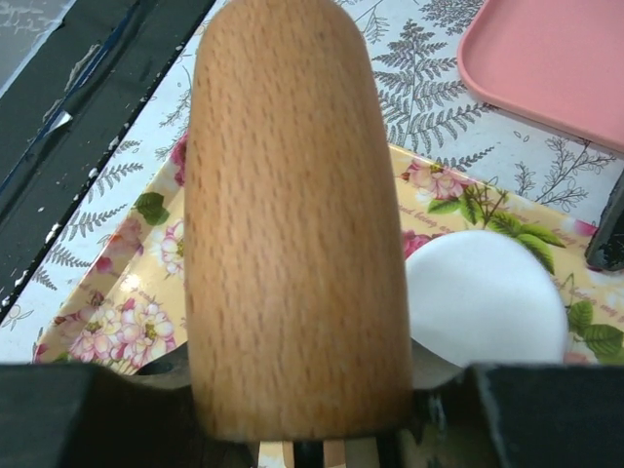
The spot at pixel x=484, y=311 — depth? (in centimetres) 19.0 cm.
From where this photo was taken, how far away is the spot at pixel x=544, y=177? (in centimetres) 23.1 cm.
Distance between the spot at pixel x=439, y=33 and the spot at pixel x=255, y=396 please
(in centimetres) 28.5 cm.
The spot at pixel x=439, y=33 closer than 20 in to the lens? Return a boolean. True
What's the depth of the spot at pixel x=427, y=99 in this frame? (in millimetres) 261 mm.
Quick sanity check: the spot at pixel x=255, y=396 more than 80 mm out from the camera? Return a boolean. False
